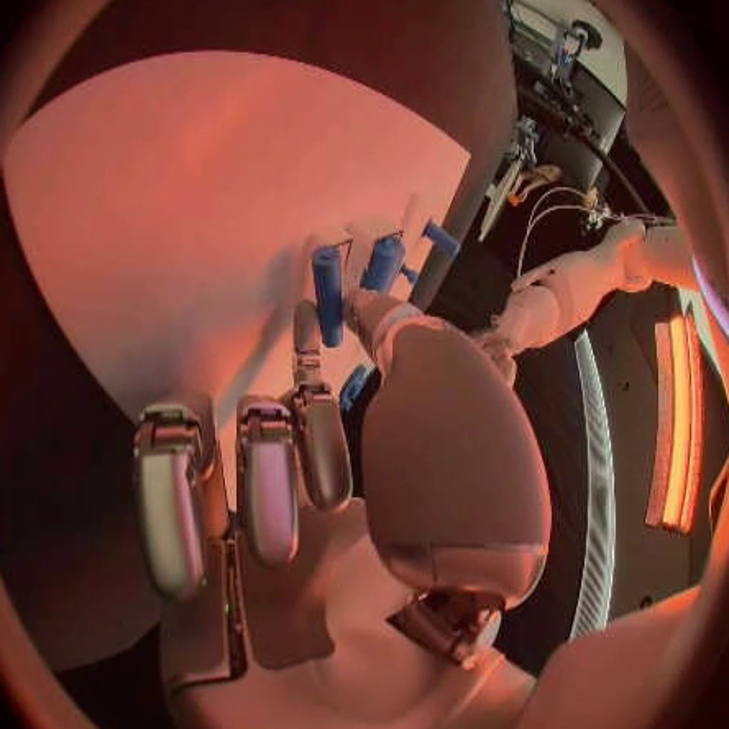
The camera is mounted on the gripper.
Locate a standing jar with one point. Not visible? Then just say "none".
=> none
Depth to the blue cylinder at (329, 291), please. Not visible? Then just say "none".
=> Its depth is about 12.8 cm.
